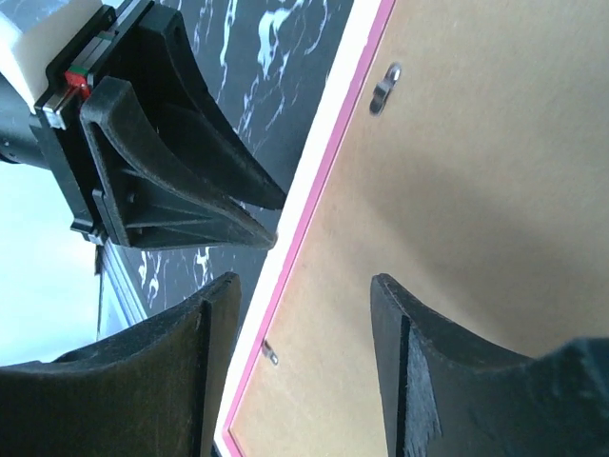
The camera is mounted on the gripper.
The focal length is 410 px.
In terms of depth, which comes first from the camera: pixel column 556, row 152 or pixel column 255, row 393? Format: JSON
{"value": "pixel column 556, row 152"}
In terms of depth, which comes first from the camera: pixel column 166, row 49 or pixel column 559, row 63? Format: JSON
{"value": "pixel column 559, row 63"}
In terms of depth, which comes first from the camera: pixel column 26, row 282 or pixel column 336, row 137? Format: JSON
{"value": "pixel column 336, row 137"}
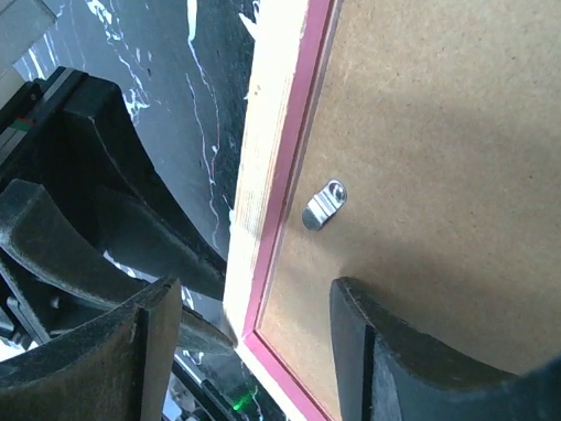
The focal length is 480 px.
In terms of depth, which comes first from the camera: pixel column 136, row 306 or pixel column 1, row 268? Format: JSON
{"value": "pixel column 136, row 306"}
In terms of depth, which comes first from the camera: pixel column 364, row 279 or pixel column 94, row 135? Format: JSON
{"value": "pixel column 364, row 279"}
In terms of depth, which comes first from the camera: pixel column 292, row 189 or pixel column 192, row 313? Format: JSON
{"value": "pixel column 292, row 189"}
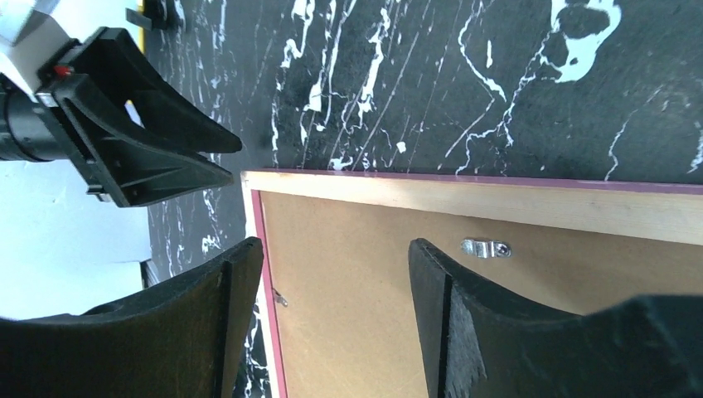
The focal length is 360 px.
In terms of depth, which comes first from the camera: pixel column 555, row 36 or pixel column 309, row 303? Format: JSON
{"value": "pixel column 555, row 36"}
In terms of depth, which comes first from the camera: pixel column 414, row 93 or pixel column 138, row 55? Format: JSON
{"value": "pixel column 414, row 93"}
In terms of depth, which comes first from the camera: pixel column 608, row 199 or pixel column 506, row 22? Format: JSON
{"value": "pixel column 608, row 199"}
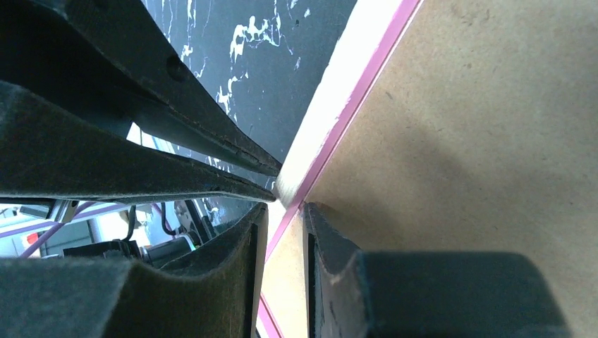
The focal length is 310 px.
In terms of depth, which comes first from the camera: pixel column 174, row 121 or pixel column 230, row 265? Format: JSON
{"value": "pixel column 230, row 265"}
